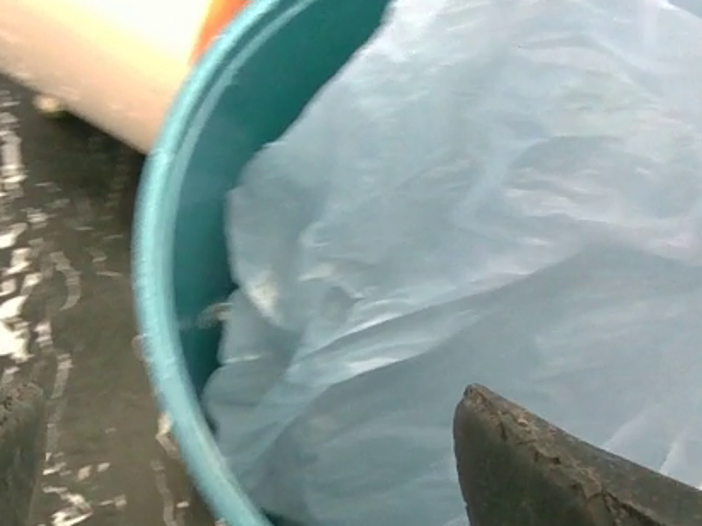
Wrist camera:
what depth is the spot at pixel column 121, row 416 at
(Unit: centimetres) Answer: 43.8 cm.
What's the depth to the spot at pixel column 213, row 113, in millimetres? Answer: 224 mm.
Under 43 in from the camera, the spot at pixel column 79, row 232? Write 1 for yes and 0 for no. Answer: 1
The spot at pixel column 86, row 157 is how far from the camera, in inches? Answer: 19.5 in.
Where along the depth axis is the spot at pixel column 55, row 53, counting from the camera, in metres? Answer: 0.354 m.
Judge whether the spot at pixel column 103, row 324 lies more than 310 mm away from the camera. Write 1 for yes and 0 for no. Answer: 1
